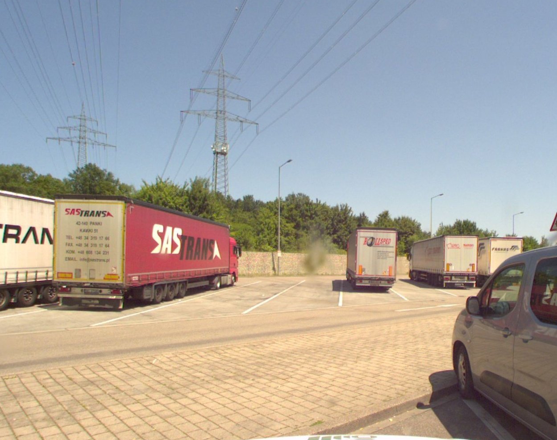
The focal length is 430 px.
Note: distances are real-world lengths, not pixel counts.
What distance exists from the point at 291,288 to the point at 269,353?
2183 cm

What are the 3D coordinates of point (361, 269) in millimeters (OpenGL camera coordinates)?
(5201, -3022, -26111)

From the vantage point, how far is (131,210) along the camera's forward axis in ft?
53.9

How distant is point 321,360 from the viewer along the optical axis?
6.57 m

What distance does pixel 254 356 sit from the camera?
6.88 meters

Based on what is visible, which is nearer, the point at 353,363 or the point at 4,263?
the point at 353,363

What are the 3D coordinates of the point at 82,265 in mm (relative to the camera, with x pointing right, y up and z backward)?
(-6667, -1649, -16028)

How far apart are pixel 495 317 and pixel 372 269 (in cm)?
2256

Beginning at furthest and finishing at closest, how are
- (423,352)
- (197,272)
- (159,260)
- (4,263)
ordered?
(197,272)
(159,260)
(4,263)
(423,352)

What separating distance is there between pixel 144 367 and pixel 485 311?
473 centimetres

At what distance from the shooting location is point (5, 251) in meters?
16.2

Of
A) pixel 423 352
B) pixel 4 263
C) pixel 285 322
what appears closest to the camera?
pixel 423 352

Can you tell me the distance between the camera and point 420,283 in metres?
37.2

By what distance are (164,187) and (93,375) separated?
138 ft

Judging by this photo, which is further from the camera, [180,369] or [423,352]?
[423,352]

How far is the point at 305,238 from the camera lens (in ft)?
178

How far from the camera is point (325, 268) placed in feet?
175

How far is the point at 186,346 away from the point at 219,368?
8.52 ft

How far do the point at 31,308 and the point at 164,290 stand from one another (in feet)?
15.6

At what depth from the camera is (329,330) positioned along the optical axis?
10411 millimetres

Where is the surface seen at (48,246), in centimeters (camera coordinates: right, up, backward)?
(-882, -113, -1829)

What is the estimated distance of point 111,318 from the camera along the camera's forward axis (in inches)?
564

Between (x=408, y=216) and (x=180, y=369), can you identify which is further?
(x=408, y=216)
